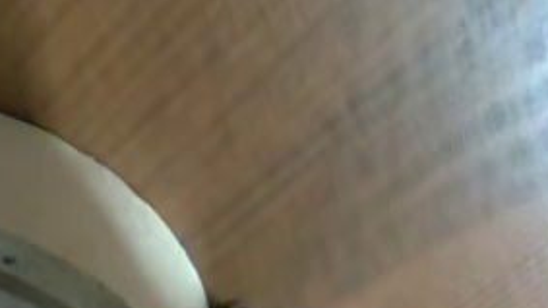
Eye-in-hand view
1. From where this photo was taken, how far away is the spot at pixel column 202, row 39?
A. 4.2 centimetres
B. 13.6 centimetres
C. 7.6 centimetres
C
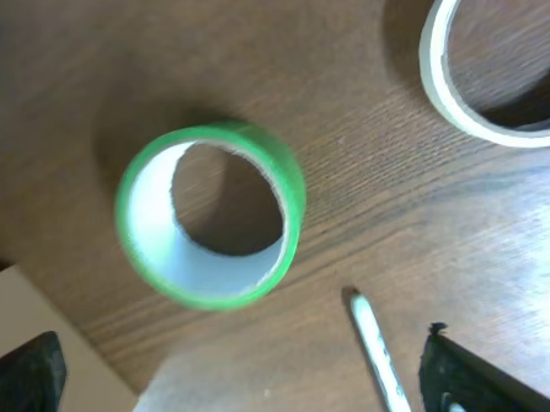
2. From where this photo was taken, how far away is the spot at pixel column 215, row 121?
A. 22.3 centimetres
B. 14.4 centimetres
A
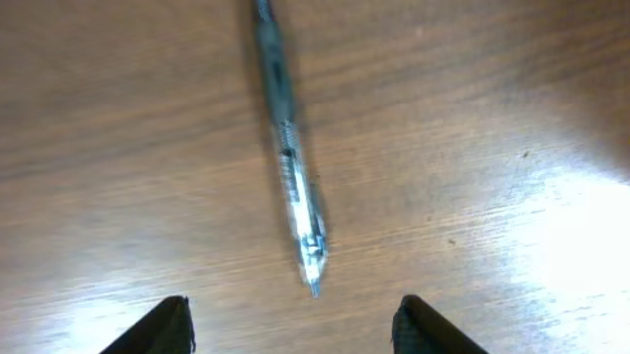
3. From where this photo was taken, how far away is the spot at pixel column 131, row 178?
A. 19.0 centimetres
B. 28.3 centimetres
A
